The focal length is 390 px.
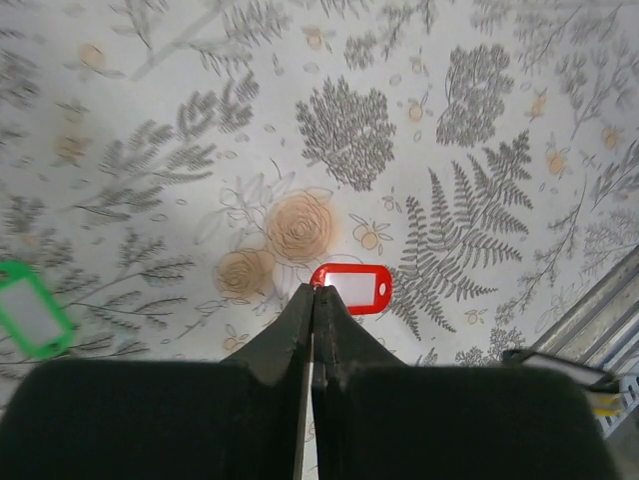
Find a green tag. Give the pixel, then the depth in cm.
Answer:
[30, 316], 17.7 cm

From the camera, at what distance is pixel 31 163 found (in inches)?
6.68

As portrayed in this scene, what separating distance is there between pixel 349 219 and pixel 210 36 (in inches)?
4.65

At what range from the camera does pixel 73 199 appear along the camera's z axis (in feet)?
0.581

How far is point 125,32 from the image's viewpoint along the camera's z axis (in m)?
0.175

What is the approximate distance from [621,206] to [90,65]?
37.1 cm

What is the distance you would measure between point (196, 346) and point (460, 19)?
245 millimetres

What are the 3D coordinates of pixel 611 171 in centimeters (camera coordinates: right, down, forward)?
(22.4, -5.7, 29.6)

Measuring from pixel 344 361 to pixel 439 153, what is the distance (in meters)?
0.195

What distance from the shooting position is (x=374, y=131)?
8.81 inches

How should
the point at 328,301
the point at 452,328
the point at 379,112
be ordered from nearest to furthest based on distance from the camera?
the point at 328,301 → the point at 379,112 → the point at 452,328

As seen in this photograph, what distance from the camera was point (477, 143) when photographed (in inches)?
9.83

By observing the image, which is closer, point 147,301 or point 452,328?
point 147,301

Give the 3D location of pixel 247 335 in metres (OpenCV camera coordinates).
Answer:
(-0.041, 0.050, 0.215)

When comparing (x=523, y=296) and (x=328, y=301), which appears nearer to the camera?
(x=328, y=301)

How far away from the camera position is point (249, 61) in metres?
0.195

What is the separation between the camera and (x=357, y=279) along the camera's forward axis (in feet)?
0.533

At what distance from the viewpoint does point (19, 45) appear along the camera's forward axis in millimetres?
163
